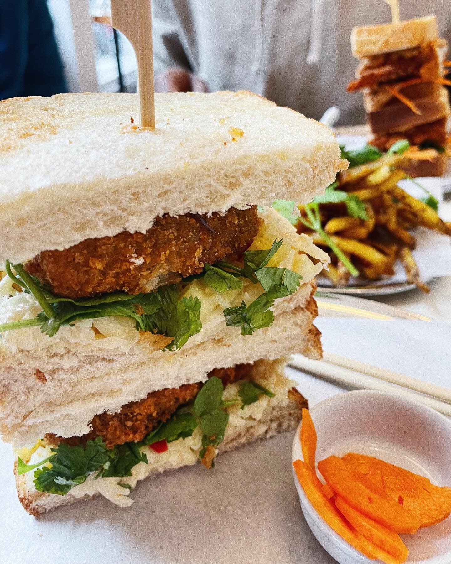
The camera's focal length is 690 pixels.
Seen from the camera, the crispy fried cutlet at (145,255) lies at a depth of 8.1 inches.
